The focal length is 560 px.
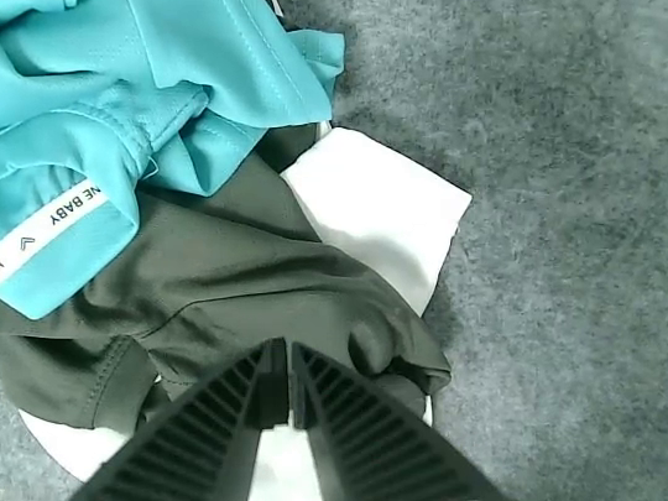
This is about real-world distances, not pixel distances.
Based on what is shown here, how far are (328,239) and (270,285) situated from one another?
3.7 centimetres

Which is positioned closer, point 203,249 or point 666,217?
point 203,249

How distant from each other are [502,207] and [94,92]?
0.17 meters

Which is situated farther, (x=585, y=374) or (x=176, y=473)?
(x=585, y=374)

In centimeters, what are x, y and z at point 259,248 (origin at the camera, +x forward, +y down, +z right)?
(21.6, -0.1, -2.9)

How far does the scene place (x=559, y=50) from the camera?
0.24 m

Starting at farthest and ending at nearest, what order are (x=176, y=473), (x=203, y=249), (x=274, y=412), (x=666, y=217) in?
(x=666, y=217)
(x=203, y=249)
(x=274, y=412)
(x=176, y=473)

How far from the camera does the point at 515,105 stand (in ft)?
0.81

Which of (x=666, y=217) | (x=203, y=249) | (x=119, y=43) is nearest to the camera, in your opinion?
(x=119, y=43)

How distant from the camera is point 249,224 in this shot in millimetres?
218

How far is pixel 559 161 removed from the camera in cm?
24.7

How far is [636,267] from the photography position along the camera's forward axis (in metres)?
0.25

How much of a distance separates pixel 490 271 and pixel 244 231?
0.11 meters

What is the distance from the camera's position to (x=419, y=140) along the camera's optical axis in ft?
0.83

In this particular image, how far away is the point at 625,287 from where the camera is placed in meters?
0.25

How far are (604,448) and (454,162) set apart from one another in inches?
5.73

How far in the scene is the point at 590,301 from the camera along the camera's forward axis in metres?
0.25

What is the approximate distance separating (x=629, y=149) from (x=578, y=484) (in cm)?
15.2

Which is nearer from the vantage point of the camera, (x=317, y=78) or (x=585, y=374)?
(x=317, y=78)

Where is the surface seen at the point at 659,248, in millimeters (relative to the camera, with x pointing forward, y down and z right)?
(246, -1, 141)

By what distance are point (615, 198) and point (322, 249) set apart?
13.0cm

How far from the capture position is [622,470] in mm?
255

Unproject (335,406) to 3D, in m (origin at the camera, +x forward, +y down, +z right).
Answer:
(0.106, 0.030, 0.000)
